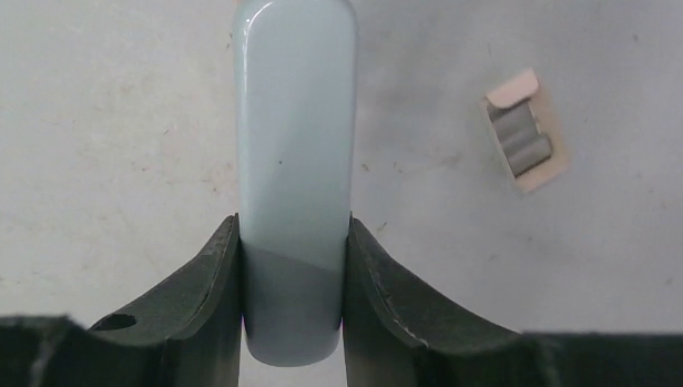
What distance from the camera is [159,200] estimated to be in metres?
0.24

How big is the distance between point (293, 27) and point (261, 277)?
61 mm

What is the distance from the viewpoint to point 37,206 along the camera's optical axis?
23.1cm

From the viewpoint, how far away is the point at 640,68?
11.46 inches

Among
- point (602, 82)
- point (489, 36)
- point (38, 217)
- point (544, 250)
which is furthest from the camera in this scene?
point (544, 250)

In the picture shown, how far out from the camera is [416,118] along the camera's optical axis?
0.27 metres

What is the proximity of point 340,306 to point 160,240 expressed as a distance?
155mm

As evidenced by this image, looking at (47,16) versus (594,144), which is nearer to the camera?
(47,16)

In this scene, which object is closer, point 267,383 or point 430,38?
point 430,38

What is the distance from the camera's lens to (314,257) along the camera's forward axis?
12.1cm

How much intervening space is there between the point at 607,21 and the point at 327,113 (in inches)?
9.54

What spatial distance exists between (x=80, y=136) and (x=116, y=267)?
0.07 m

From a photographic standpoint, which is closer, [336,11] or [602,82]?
[336,11]

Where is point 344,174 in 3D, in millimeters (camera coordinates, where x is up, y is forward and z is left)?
(5, 113, 0)

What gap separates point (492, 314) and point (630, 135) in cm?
13.8

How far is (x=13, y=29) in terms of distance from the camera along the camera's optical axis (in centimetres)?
20.6

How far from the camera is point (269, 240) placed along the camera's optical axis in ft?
0.38

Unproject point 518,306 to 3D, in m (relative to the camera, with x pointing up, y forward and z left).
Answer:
(-0.072, 0.320, -0.113)

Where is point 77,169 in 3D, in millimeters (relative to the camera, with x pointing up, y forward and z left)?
(12, 230, 134)

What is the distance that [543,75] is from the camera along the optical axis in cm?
27.7

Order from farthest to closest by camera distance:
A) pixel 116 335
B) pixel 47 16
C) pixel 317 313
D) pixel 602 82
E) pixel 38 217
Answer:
pixel 602 82, pixel 38 217, pixel 47 16, pixel 317 313, pixel 116 335

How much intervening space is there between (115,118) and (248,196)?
0.15m

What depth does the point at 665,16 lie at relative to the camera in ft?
0.94
